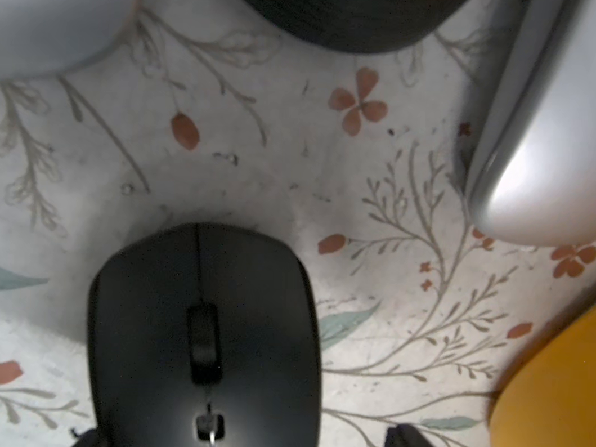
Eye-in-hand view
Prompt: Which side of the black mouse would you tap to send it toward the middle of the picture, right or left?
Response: Left

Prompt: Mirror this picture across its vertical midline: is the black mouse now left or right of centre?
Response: Right

